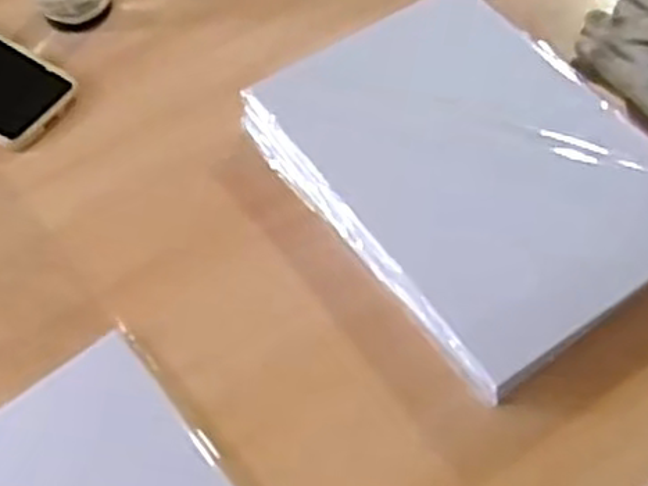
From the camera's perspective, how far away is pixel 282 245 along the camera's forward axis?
0.680 meters

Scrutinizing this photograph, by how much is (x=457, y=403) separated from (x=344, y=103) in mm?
236

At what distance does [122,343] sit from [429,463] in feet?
0.714

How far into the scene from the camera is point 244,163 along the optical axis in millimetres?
720

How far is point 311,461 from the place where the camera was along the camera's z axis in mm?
600

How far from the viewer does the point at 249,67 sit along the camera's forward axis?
2.561ft

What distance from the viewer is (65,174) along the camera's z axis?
2.360ft

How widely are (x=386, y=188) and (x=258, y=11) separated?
25.2 centimetres

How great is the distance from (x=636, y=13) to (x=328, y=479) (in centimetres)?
46.2

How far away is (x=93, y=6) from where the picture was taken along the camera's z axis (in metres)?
0.810

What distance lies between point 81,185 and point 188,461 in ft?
0.797

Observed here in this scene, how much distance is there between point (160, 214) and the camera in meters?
0.699

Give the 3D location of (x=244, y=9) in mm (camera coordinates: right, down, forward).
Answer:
(-73, -214, 825)

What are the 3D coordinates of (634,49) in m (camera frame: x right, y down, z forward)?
(0.253, -0.159, 0.756)

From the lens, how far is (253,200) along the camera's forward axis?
701 mm

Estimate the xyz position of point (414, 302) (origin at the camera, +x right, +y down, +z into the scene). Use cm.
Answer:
(6.0, 3.9, 63.5)

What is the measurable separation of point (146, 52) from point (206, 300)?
25.7cm

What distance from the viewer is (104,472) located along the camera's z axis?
58.8 cm
